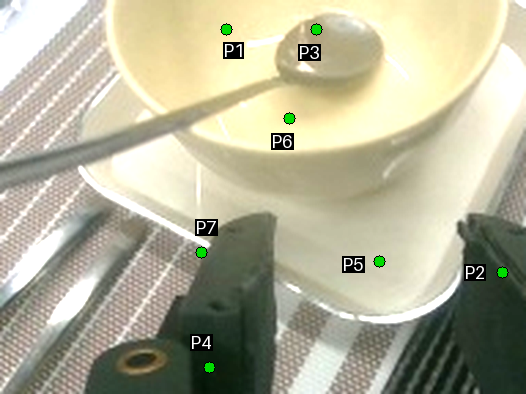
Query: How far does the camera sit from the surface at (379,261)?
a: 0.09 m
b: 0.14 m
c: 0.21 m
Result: c
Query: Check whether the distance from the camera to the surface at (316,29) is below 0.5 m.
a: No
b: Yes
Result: b
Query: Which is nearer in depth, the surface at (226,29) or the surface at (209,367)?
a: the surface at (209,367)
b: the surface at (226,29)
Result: a
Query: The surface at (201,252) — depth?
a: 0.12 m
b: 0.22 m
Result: b
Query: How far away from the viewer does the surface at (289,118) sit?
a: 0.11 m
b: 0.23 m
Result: b
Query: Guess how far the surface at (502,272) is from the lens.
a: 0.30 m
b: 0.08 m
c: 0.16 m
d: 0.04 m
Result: b
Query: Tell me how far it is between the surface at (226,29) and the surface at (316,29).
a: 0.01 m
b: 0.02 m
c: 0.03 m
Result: c
